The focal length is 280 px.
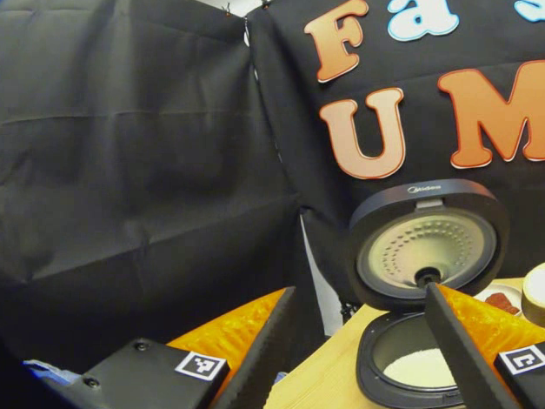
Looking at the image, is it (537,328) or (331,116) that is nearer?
(537,328)

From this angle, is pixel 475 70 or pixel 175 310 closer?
pixel 475 70

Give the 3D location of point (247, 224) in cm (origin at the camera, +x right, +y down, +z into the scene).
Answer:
(-8.7, 7.5, 93.5)

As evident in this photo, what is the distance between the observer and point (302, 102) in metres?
1.023

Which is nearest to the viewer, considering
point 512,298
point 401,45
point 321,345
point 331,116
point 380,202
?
point 380,202

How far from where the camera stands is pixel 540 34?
1.041 feet

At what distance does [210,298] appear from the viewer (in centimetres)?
79.0

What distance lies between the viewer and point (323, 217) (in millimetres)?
1106

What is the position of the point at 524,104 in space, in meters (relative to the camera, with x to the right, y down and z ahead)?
(0.602, -0.272, 0.428)

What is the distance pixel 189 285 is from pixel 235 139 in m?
0.567

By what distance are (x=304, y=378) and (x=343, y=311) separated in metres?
0.825

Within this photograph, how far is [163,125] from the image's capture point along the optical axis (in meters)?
0.746

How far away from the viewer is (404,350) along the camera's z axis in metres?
0.383

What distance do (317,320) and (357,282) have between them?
1.029 m

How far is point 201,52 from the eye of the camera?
33.91 inches

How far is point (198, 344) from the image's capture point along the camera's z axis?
0.319 ft

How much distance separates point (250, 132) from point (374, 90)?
48.3 centimetres

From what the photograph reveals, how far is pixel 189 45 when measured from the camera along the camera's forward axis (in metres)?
0.820

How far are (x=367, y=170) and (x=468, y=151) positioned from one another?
343 mm

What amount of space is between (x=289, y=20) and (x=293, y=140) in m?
0.588

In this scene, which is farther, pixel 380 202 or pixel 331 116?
pixel 331 116

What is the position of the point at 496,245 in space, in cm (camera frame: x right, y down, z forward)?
(29.1, 7.4, 28.0)

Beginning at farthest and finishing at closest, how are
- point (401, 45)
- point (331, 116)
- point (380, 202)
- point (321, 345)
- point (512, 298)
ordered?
point (321, 345)
point (331, 116)
point (401, 45)
point (512, 298)
point (380, 202)
